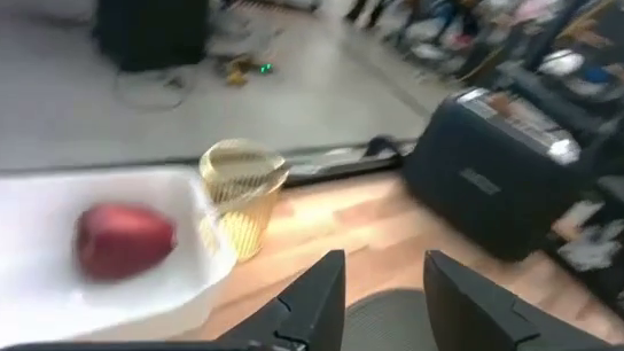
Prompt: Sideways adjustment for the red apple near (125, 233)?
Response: 19.8 centimetres to the left, approximately.

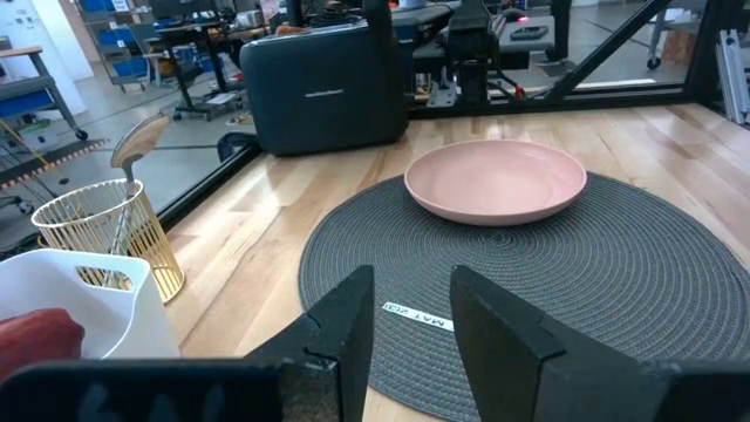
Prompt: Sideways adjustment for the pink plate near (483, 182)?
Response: 11.4 centimetres to the right, approximately.

